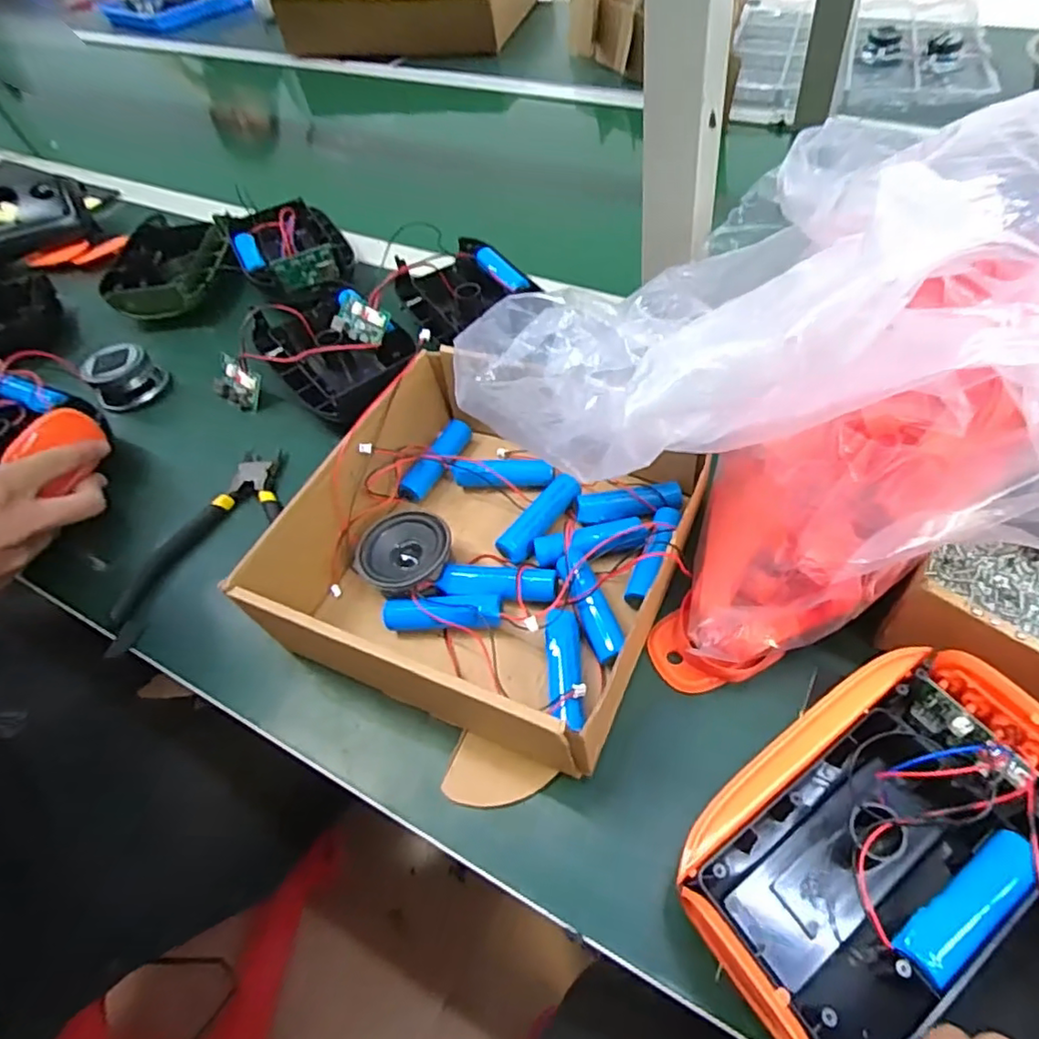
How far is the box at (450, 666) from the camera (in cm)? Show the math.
Edge pixels: (663, 455), (522, 800)
Actual span: about 21.3 cm
Apparent span = sqrt((663 - 522)^2 + (800 - 455)^2) = 373 px
Focal length: about 610 px
Distance from the camera = focal length * actual span / apparent span = 610 * 21.3 / 373 = 34.8 cm
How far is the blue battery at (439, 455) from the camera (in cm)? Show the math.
Edge pixels: (466, 423), (403, 499)
Actual span: about 6.7 cm
Apparent span = sqrt((466 - 403)^2 + (499 - 423)^2) = 99 px
Distance from the camera = focal length * actual span / apparent span = 610 * 6.7 / 99 = 41.3 cm
